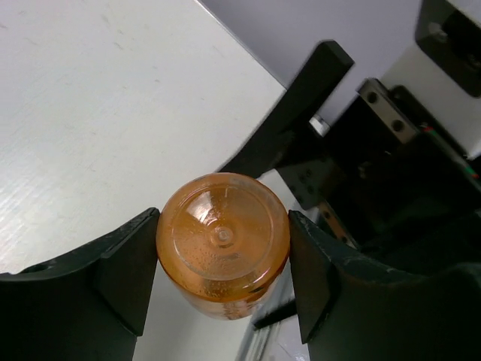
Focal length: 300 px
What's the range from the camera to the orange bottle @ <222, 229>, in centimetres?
13.9 cm
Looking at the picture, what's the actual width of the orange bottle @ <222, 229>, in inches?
2.5 in
